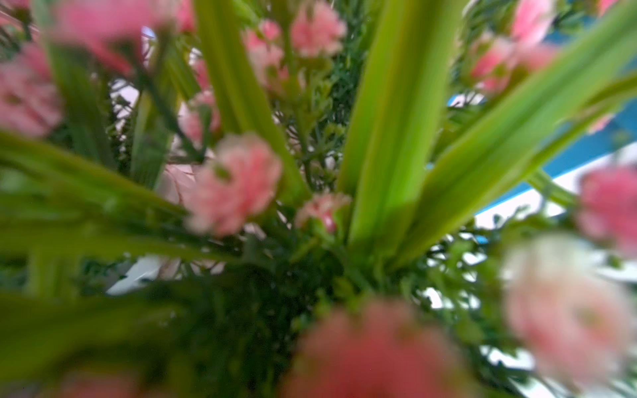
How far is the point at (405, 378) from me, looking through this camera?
~48 mm.
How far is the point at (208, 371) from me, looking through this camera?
~62 mm.
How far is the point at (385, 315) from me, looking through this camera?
~64 mm.
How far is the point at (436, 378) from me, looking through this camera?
~53 mm.
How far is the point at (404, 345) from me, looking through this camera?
~56 mm.
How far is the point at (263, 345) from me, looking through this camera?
~75 mm.
